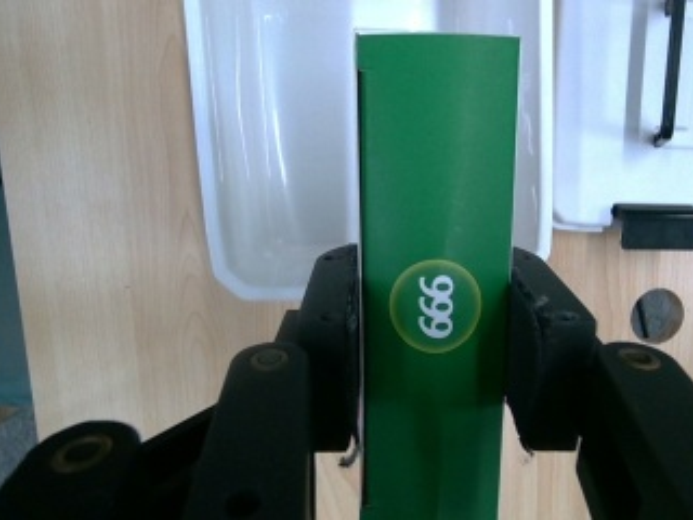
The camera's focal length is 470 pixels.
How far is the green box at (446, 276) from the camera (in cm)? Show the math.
True size ~ 2.6 cm
Edge pixels: (362, 276), (507, 276)
Size in the image = 507 - 362 = 145 px
Depth = focal length * true size / size in the image = 470 * 2.6 / 145 = 8.4 cm
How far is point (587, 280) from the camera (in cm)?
39.3
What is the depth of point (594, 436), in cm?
7.1
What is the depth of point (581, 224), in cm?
35.9
